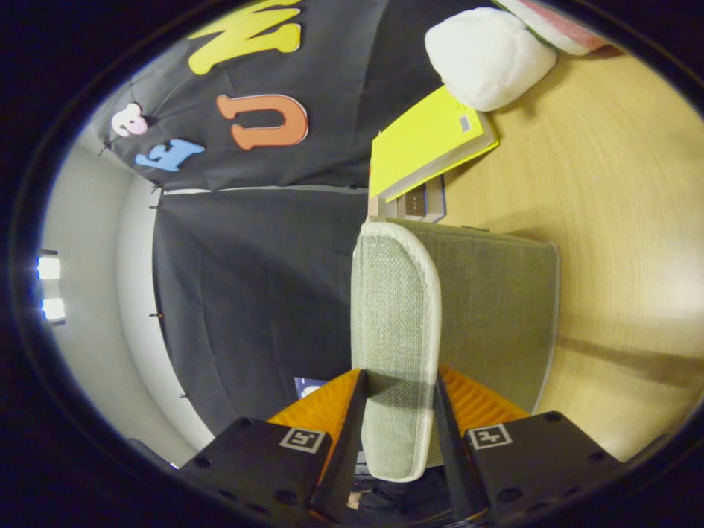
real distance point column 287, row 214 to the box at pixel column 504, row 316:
980mm
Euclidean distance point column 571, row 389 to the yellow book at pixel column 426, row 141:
402mm
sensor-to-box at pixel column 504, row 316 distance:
136mm
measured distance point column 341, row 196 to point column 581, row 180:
933mm
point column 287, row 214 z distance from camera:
993mm
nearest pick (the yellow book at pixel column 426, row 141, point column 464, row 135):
point column 464, row 135
